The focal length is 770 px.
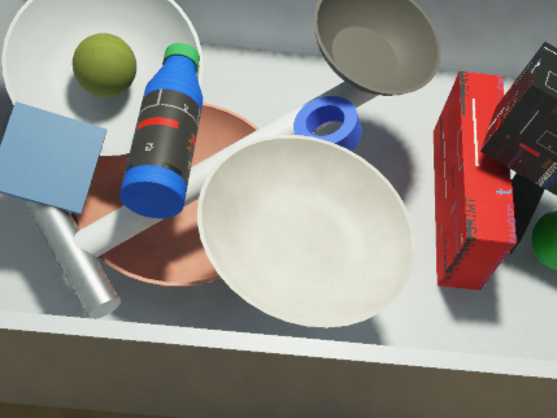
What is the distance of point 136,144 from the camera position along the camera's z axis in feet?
1.936

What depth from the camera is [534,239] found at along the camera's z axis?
68.3 cm

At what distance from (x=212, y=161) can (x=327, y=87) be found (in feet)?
0.691

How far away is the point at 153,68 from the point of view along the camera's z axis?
2.309 feet

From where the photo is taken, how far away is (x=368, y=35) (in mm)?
660

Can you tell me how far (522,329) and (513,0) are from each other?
305 millimetres

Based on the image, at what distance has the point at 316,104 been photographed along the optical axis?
62.6 centimetres

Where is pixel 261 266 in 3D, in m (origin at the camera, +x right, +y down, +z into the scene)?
(-0.012, 0.041, 0.552)

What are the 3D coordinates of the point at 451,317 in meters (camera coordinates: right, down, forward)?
(0.152, 0.095, 0.671)

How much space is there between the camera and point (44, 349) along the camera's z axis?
0.495 metres

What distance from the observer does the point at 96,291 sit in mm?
587

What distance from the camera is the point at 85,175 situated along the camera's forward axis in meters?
0.624
